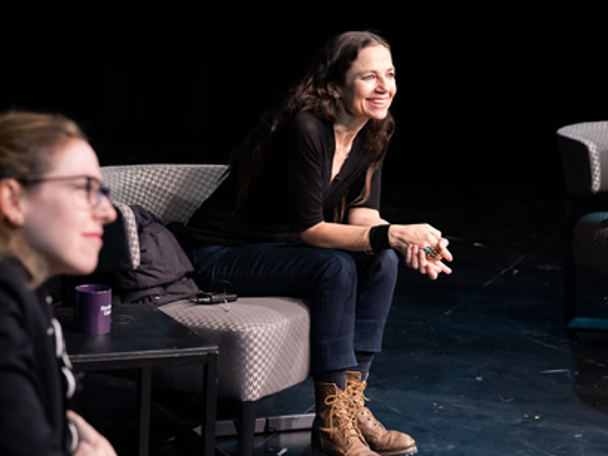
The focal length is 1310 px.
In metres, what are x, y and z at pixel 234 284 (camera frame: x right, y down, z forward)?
(-0.19, 0.16, 3.64)

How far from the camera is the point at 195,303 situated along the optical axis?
3.51 meters

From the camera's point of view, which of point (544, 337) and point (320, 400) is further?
point (544, 337)

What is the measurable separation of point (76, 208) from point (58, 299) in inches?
135

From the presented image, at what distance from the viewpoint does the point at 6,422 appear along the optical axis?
164cm

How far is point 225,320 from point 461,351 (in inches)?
58.9

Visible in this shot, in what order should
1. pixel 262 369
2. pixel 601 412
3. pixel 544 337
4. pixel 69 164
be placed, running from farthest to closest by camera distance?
pixel 544 337 → pixel 601 412 → pixel 262 369 → pixel 69 164

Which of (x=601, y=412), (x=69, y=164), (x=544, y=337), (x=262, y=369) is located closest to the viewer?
(x=69, y=164)

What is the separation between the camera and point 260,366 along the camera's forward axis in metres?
3.32

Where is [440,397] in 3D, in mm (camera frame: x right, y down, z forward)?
(434, 538, 4133)

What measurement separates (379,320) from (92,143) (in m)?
6.65

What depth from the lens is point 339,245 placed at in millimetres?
3601

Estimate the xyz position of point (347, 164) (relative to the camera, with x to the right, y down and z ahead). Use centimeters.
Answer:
(12, -18, 373)

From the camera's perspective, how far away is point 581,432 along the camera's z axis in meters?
3.83

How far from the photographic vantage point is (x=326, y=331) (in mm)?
3475

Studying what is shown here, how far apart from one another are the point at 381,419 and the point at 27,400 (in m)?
2.36

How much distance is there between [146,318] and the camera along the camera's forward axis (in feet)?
10.5

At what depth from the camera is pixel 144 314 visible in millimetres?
3243

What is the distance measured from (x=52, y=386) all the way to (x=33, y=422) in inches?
4.1

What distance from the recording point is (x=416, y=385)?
424 centimetres

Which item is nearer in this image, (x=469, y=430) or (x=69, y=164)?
(x=69, y=164)

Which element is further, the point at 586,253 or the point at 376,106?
the point at 586,253

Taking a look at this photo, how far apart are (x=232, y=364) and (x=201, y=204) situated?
79cm
